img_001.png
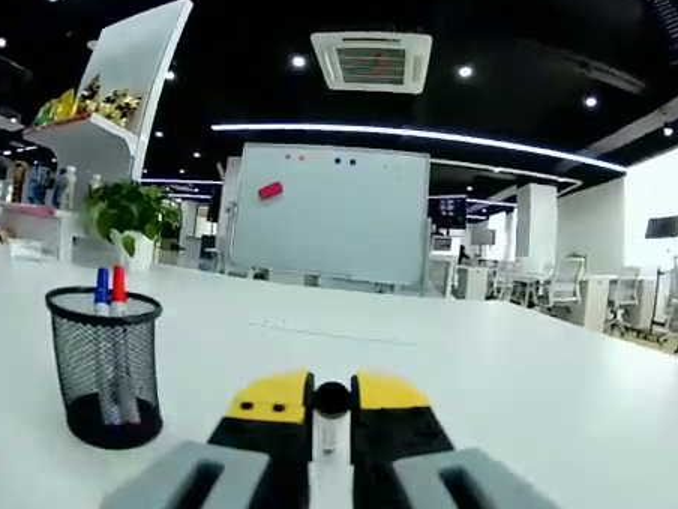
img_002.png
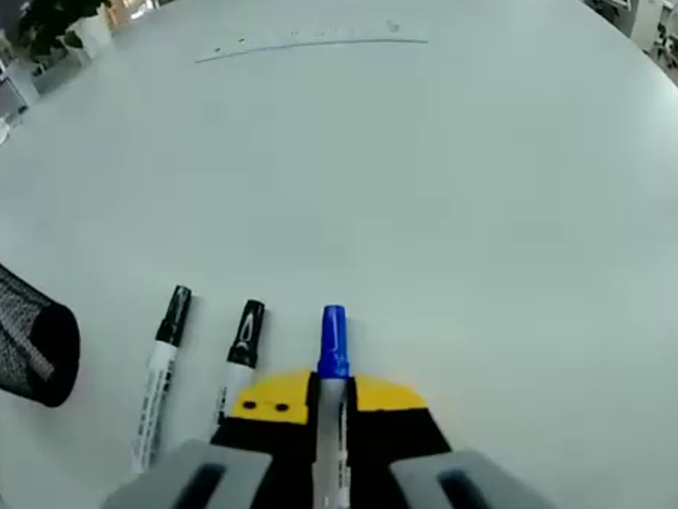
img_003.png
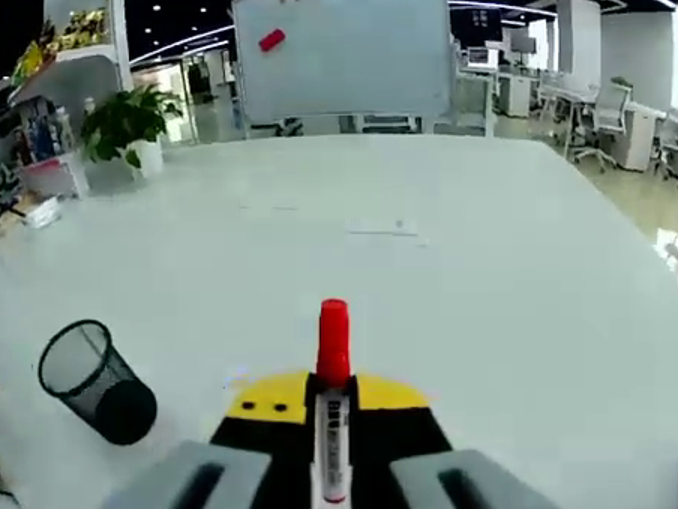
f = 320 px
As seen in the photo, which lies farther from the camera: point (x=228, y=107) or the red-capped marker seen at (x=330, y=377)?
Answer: point (x=228, y=107)
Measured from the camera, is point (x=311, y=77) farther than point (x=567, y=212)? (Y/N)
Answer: Y
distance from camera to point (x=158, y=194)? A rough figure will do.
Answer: 0.7 metres
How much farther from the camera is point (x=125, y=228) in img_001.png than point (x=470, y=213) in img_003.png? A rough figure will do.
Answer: 0.3 metres
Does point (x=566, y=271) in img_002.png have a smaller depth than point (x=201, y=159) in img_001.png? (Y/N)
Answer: Y
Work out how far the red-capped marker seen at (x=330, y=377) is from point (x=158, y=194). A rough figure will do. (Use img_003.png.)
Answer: 0.8 metres
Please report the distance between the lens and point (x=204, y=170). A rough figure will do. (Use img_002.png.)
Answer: 0.2 metres
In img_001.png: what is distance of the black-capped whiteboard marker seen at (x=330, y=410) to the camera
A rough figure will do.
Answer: 0.1 metres
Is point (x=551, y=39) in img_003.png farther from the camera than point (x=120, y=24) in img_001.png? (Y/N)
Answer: Y
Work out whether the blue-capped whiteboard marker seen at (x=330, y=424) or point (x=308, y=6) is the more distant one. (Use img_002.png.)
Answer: point (x=308, y=6)
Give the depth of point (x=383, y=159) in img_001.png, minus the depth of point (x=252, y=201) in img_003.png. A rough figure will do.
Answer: 0.7 metres
